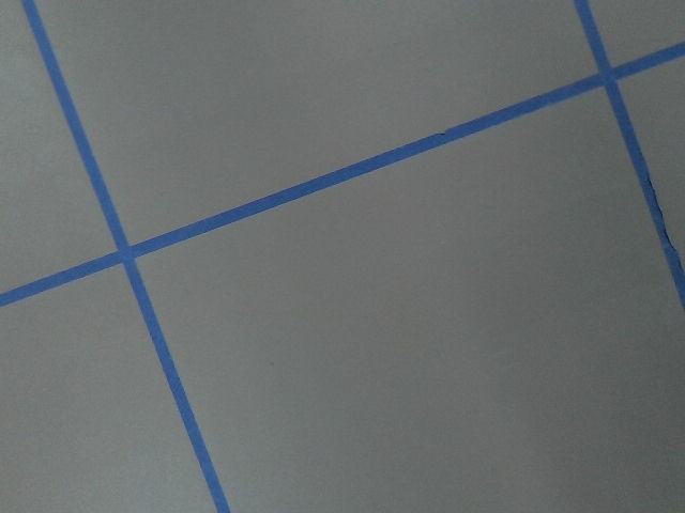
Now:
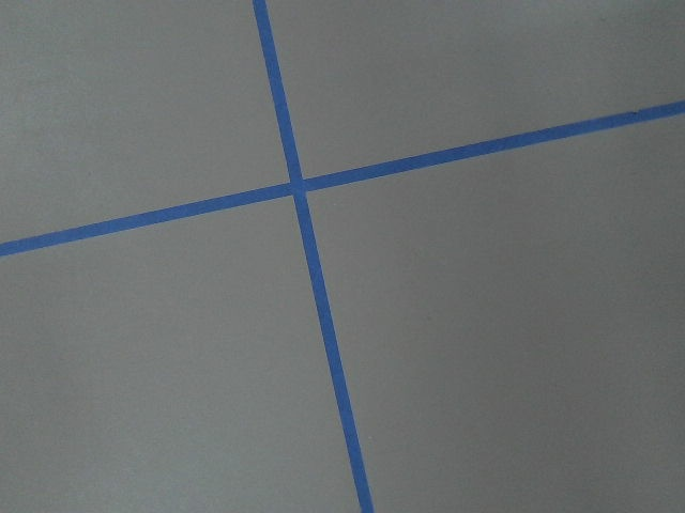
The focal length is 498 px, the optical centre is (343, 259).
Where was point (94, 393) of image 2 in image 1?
out of view
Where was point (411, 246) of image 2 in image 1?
[246, 300]
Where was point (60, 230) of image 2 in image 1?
out of view
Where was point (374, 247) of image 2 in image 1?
[209, 305]
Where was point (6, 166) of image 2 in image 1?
out of view
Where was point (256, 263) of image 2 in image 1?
[94, 335]
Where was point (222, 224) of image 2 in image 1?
[55, 301]
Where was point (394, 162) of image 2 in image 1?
[218, 220]
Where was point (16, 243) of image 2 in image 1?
out of view
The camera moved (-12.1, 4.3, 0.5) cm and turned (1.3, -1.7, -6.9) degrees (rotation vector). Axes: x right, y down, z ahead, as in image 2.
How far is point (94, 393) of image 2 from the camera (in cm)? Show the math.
Match in image 1: out of view, so can't triangulate
Estimated depth ≈ 39.1 cm
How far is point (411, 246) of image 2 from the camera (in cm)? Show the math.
Match in image 1: (246, 300)
Lens distortion: small
Without the rotation = (246, 300) rotated by (-1.3, 1.7, 6.9) degrees = (256, 300)
Disparity in x = 256 - 411 = -155 px
Pixels from centre = 256 - 343 = -87 px
Depth = (focal length × move right - pixels from centre × move ahead) / disparity = (498 × (-12.1) - (-87) × 0.5) / (-155) = (-6025.8 - (-43.5)) / (-155) = -5982.3 / (-155) = 38.6 cm
